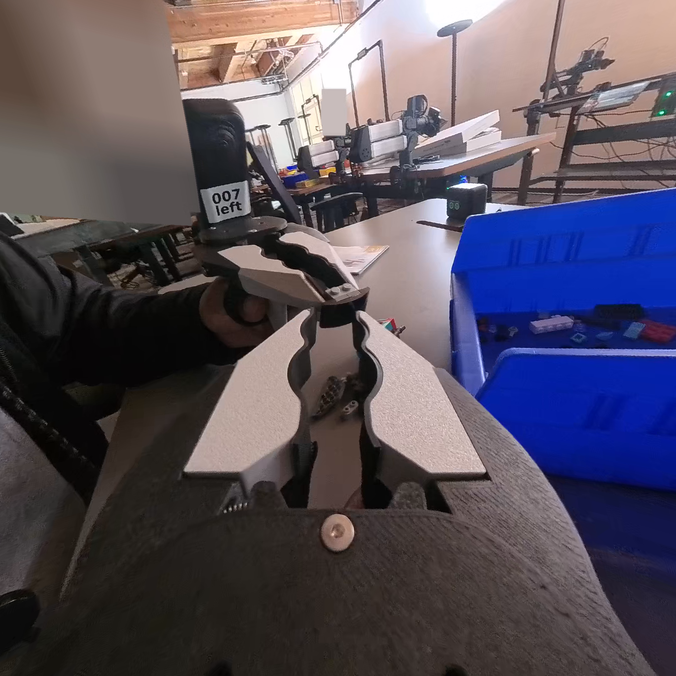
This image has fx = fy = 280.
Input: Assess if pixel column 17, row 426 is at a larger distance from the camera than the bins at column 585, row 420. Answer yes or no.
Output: yes
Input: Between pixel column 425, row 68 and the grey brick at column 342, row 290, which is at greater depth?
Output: pixel column 425, row 68
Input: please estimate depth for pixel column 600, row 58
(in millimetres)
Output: about 2200 mm
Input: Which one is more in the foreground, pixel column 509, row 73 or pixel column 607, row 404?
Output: pixel column 607, row 404
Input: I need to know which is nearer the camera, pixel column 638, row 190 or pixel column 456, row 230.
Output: pixel column 456, row 230
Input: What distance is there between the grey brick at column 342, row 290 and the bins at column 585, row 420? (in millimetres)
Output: about 128 mm
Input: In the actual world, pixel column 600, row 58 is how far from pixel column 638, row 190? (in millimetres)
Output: about 1227 mm
